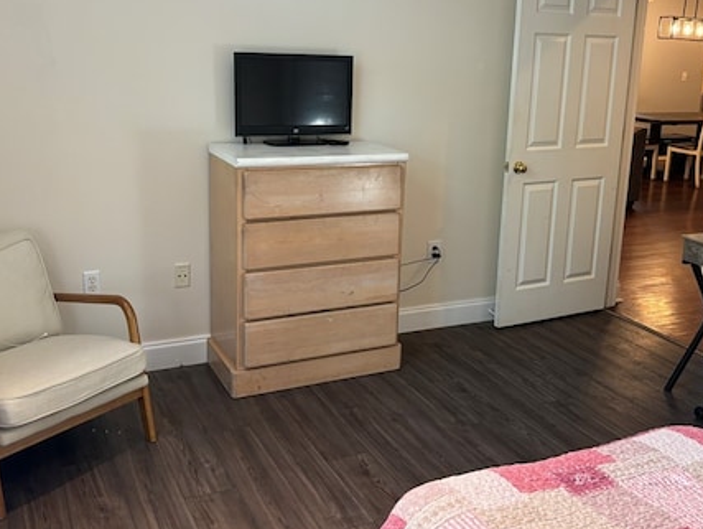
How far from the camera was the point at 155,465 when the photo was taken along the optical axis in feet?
9.51

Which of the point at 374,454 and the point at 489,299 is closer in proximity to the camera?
the point at 374,454

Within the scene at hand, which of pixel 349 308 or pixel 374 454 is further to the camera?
pixel 349 308

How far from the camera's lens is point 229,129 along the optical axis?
11.6 ft

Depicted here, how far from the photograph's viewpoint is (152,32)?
3.28 m

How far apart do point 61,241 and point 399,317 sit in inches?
66.6

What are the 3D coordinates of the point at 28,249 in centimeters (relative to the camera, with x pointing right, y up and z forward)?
(-126, 6, 311)

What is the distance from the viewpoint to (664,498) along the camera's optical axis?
1.62 m

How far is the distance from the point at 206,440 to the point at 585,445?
1.50m

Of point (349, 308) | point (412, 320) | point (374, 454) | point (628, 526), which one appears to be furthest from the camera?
point (412, 320)

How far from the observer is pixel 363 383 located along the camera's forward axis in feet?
11.8

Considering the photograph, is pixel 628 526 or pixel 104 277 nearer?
pixel 628 526

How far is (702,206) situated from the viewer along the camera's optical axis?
25.2ft

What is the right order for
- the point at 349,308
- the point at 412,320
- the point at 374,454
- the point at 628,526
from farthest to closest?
the point at 412,320, the point at 349,308, the point at 374,454, the point at 628,526

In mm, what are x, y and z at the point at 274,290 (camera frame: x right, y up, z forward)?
(-330, -111, 3352)

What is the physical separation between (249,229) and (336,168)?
45 cm

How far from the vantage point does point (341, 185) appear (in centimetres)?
334

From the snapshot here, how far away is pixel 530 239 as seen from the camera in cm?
423

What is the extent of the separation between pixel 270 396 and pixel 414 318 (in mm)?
1081

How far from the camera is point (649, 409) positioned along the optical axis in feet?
11.2

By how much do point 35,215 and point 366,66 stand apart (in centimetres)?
164

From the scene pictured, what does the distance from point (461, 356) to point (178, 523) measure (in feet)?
5.92

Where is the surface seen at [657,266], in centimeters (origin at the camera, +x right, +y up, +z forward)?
(225, -1, 557)
